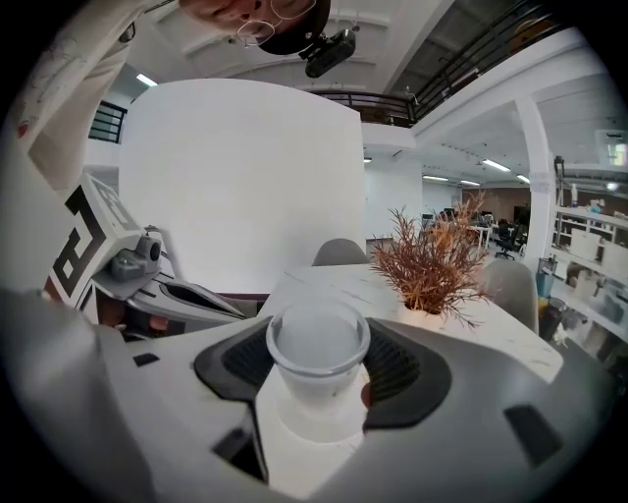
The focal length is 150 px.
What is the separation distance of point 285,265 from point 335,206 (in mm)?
784

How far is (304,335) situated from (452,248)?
235mm

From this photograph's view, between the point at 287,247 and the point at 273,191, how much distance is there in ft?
1.85

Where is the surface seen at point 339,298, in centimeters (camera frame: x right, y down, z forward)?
(7.2, 15.3, 44.2)

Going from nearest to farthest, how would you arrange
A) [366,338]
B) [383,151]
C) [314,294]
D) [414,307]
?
[366,338] < [414,307] < [314,294] < [383,151]

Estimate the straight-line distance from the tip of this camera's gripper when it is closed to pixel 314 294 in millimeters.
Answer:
384

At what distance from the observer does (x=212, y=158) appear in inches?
47.96

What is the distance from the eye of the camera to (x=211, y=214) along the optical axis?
4.495ft

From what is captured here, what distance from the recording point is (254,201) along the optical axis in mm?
1357

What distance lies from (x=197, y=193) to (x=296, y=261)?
52.08 inches

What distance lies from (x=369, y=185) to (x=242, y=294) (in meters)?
4.11

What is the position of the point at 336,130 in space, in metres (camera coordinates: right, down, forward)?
(0.201, -1.156, 1.222)

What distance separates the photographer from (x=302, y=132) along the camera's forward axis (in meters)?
1.21

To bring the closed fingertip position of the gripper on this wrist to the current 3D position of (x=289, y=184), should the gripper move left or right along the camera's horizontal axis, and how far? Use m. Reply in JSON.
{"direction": "left", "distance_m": 0.234}

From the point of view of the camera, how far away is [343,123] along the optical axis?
1208mm

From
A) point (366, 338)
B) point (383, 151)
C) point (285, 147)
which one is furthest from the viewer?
point (383, 151)

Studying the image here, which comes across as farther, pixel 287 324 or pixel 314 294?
pixel 314 294

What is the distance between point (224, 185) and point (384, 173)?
13.689 feet

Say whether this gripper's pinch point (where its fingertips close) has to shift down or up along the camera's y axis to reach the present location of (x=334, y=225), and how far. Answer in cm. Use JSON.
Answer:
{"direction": "up", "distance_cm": 27.9}

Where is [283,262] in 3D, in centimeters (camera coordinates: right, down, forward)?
(-33.7, 14.9, 152.1)

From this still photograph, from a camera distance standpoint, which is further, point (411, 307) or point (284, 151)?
point (284, 151)

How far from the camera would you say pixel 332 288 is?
50.5 centimetres

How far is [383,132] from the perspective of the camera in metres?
2.46

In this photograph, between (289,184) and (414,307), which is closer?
(414,307)

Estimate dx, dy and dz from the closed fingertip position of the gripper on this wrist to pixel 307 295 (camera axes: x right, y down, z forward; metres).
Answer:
(-0.019, 0.101, 0.369)

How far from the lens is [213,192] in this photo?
1.31 metres

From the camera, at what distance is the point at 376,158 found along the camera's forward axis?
147.18 inches
